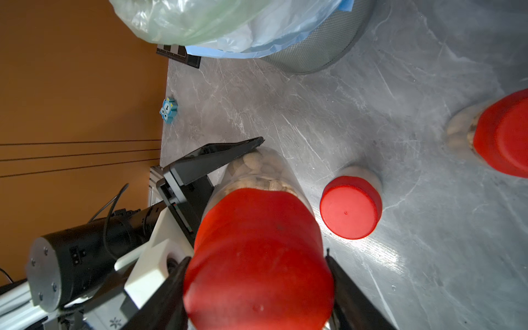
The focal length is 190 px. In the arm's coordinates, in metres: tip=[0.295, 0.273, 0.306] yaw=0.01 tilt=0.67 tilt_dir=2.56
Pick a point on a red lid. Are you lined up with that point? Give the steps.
Red lid: pixel (351, 200)
Where the gripper would land if lowered vertically: (259, 266)
Error right in the image ≈ 0.022 m
Error up in the image ≈ -0.005 m (measured parallel to the ground, though from here the point appears above the landing spot)
Image right, in the arm's axes = (cos(yaw), sin(yaw)) = (cos(0.01), sin(0.01)) = (1.000, 0.010)
Image up, in the arm's axes = (-sin(yaw), cos(yaw)) = (-0.010, 1.000)
Move = error right × image right + error up × image up = 0.022 × (1.000, 0.010) + (-0.005) × (-0.010, 1.000) = (0.022, -0.005) m
Target = tip + move = (0.295, 0.273) + (0.022, -0.005) = (0.317, 0.268) m
Distance to move = √(0.022² + (-0.005)²) = 0.023 m
Lined up (within 0.02 m)? 0.023 ≥ 0.02, so no
